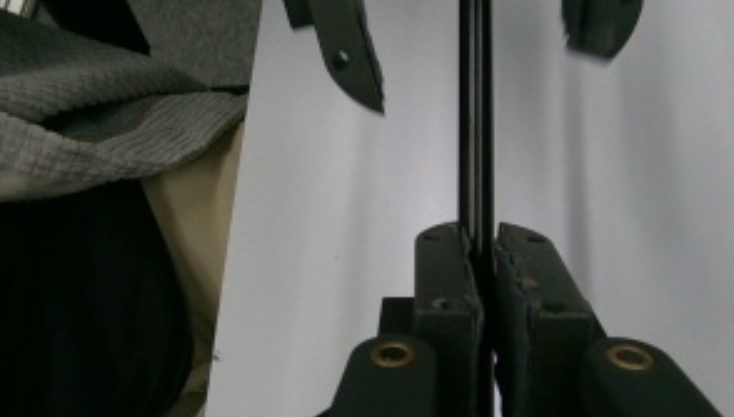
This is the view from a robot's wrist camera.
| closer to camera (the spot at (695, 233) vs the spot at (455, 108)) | the spot at (695, 233) |
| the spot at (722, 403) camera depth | 17 centimeters |
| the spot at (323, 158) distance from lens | 23 centimeters |
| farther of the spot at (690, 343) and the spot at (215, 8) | the spot at (215, 8) |
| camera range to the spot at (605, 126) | 21 centimeters |
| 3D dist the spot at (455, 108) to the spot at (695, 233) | 11 centimeters |
